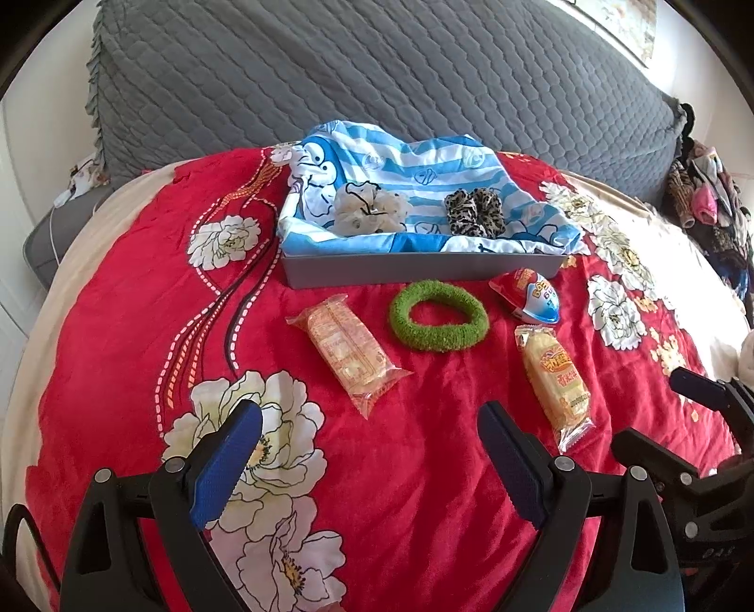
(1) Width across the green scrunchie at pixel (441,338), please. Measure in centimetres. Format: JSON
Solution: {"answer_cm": 8.4}
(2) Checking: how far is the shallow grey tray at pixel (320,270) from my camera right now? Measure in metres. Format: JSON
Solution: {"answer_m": 0.257}
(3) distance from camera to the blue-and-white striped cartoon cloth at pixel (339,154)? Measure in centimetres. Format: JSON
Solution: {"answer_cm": 35.7}
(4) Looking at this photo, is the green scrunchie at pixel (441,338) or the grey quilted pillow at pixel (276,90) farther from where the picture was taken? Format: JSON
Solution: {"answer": "grey quilted pillow"}
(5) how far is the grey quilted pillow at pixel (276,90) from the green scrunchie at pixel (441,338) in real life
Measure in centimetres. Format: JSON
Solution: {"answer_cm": 61.0}
